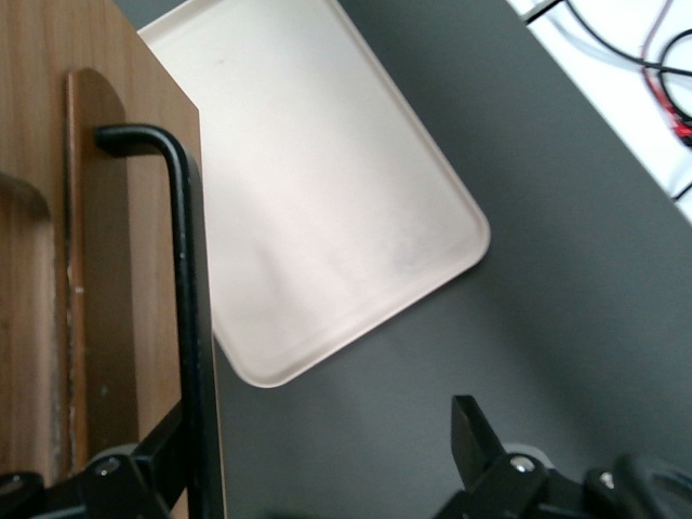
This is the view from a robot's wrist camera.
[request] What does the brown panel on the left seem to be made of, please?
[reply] Wood, or a wood-look material
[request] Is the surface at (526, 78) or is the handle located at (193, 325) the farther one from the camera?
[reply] the surface at (526, 78)
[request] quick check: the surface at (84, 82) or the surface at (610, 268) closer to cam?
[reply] the surface at (84, 82)
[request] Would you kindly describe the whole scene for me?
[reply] A pale tray with rounded corners lies on a dark grey surface, next to something brown with a black bar handle on the left. Black mechanical parts, probably the gripper's, reach in along the bottom edge. A few black and reddish cables sit on a white area at the top right.
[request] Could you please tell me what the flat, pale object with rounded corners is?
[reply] A shallow tray
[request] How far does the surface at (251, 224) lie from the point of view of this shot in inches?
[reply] 15.8 inches
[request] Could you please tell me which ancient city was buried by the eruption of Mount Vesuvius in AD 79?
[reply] Pompeii was buried by that eruption, along with nearby towns such as Herculaneum.
